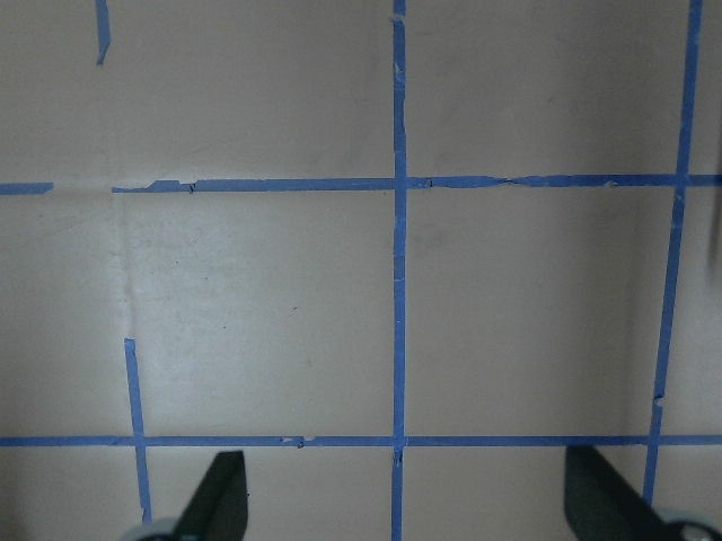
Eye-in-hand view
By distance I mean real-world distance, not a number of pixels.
The straight-line distance between point (318, 46) and point (397, 79) is seven centimetres.
Point (288, 348) and point (228, 19) are twenty-eight centimetres apart.
The estimated depth of point (288, 348) from the camera is forty-eight centimetres.
Measured from the camera, point (318, 46) is forty-three centimetres away.
Measured from the camera, point (650, 342) is forty-seven centimetres away.
From where the picture was taken, point (571, 306) is about forty-seven centimetres away.
Point (581, 437) is at a depth of forty-nine centimetres.
Point (228, 19) appears at a camera distance of forty-three centimetres.
